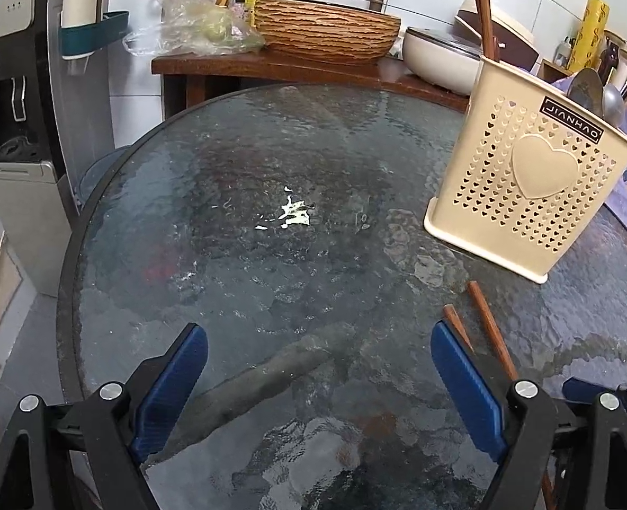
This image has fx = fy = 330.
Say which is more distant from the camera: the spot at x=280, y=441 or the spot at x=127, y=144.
The spot at x=127, y=144
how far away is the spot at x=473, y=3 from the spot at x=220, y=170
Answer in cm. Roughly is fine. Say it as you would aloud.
Ninety-nine centimetres
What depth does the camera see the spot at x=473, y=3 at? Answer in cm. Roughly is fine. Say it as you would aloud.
Sixty-nine centimetres
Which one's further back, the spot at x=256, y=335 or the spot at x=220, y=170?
The spot at x=220, y=170
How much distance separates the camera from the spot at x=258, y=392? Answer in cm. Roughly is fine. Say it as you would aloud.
Sixteen centimetres
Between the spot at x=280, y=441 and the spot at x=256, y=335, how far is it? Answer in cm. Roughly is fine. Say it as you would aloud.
Six centimetres
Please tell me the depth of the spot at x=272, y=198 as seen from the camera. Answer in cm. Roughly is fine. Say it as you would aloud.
Twenty-eight centimetres
